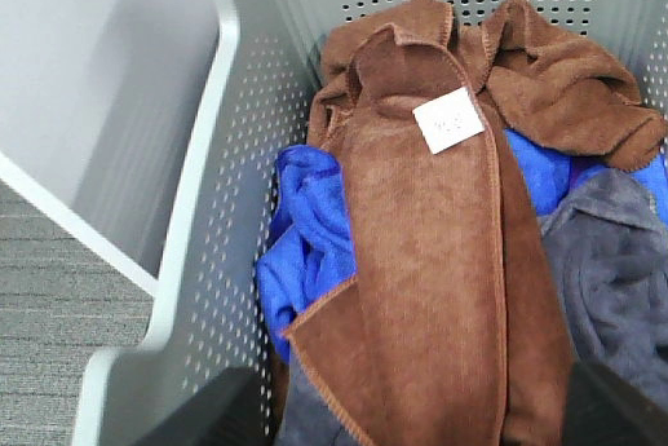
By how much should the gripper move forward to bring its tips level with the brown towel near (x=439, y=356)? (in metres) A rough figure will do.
0.16 metres
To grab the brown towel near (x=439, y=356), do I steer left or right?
right
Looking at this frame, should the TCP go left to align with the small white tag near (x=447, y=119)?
no
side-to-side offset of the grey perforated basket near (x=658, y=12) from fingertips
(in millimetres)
right 155 millimetres
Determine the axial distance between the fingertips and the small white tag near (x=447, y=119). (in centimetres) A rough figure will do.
24 centimetres
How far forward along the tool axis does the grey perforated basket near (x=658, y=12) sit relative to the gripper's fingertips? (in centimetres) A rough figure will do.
31 centimetres
